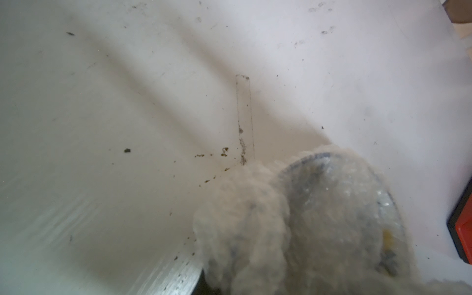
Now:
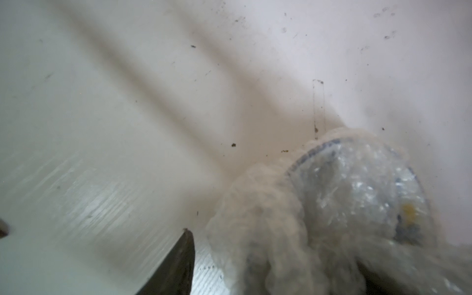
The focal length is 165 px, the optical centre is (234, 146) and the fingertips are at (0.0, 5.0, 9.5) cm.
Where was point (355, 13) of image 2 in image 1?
[287, 5]
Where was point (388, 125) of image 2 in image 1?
[329, 124]
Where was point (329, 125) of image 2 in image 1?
[258, 125]
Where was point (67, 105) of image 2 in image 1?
out of view
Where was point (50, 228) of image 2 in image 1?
out of view
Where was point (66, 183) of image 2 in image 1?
out of view
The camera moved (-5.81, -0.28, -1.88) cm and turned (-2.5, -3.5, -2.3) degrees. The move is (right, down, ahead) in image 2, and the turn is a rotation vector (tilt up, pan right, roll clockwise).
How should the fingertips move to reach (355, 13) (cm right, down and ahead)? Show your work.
Same point in image 1: (287, 5)
Lens distortion: small
Without the rotation = (287, 5) rotated by (2.5, 3.5, 2.3) degrees = (307, -9)
Disparity in x = 307 - 355 = -48 px
Pixels from centre = 307 - 234 = 73 px
Depth = (focal length * move right - pixels from centre * move ahead) / disparity = (165 * (-5.81) - 73 * (-1.88)) / (-48) = (-958.65 - (-137.24)) / (-48) = -821.41 / (-48) = 17.1 cm
Right of the camera: about 12.6 cm
Down from the camera: about -13.0 cm
Offset = (right, down, depth) - fingertips = (12.6, -13.0, 17.1) - (0.0, 5.0, 9.5) = (12.6, -18.0, 7.6) cm
Between the fingers? no
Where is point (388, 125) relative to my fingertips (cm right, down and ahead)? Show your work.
Same point in image 1: (329, 124)
Lens distortion: small
Without the rotation = (329, 124) rotated by (2.5, 3.5, 2.3) degrees = (345, 120)
Disparity in x = 345 - 388 = -43 px
Pixels from centre = 345 - 234 = 111 px
Depth = (focal length * move right - pixels from centre * move ahead) / disparity = (165 * (-5.81) - 111 * (-1.88)) / (-43) = (-958.65 - (-208.68)) / (-43) = -749.97 / (-43) = 17.4 cm
Right of the camera = (x - centre x) * depth / focal length = (388 - 234) * 17.4 / 165 = 16.2 cm
Down from the camera = (y - centre y) * depth / focal length = (125 - 146) * 17.4 / 165 = -2.2 cm
Offset = (right, down, depth) - fingertips = (16.2, -2.2, 17.4) - (0.0, 5.0, 9.5) = (16.2, -7.2, 7.9) cm
Between the fingers? no
